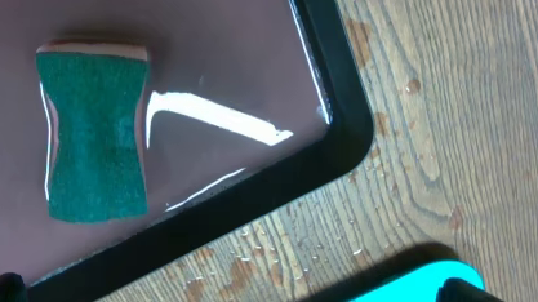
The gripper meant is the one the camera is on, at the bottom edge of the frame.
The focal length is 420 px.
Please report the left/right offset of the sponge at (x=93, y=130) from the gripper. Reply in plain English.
In the left-right direction, the sponge at (x=93, y=130) is displaced from the claw by 6.9 cm to the left.
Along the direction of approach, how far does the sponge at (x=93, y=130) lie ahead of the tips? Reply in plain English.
Along the gripper's pointing direction, the sponge at (x=93, y=130) lies ahead of the fingertips by 12.1 cm.
